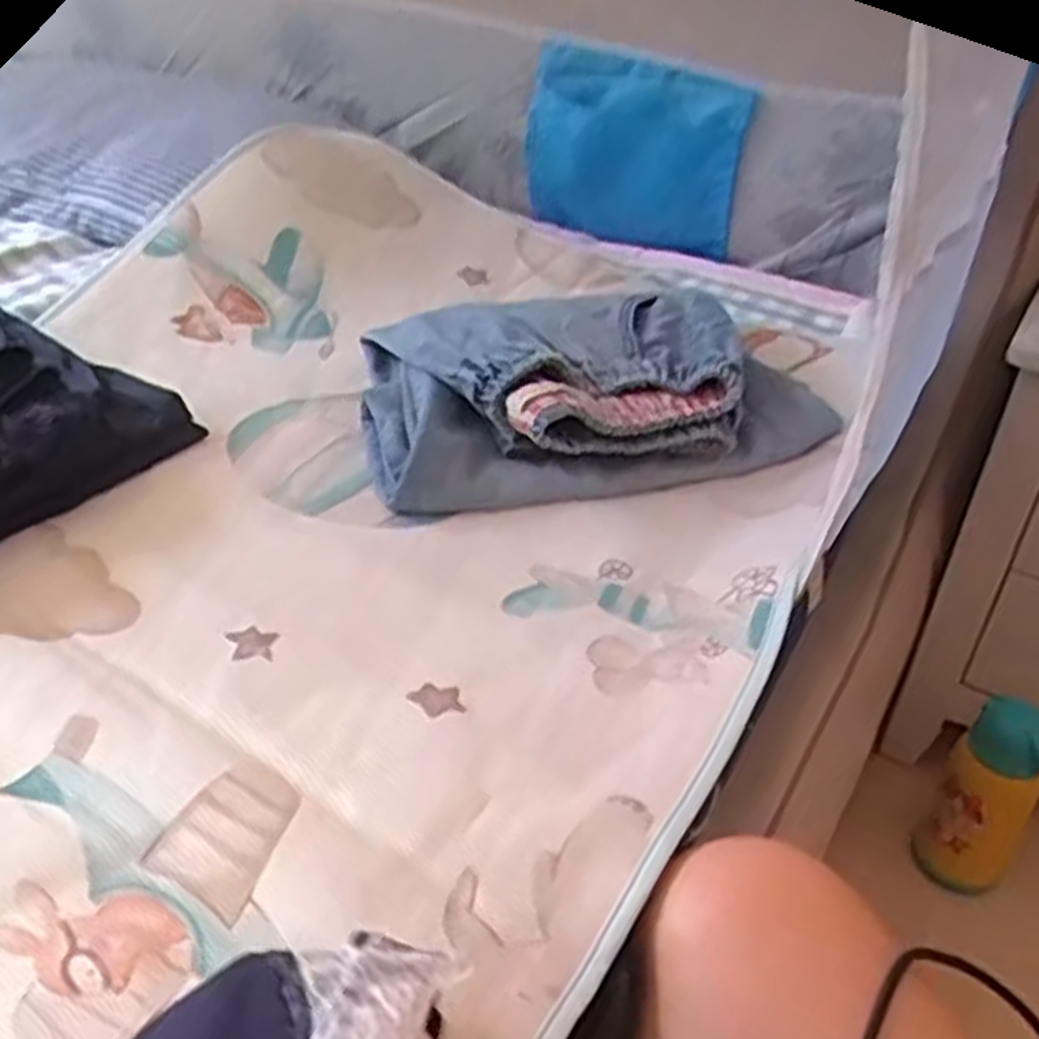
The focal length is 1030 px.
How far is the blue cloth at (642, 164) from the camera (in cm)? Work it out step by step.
Edges: (526, 127), (738, 170)
Physical size ≈ 20.6 cm
Size in pixels = √((738 - 526)² + (170 - 127)²) = 216 px
Distance = focal length · physical size / size in pixels = 1030 · 20.6 / 216 = 98.2 cm
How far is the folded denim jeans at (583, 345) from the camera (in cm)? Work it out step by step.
Edges: (367, 454), (832, 409)
Physical size ≈ 33.4 cm
Size in pixels = √((832 - 367)² + (454 - 409)²) = 467 px
Distance = focal length · physical size / size in pixels = 1030 · 33.4 / 467 = 73.7 cm
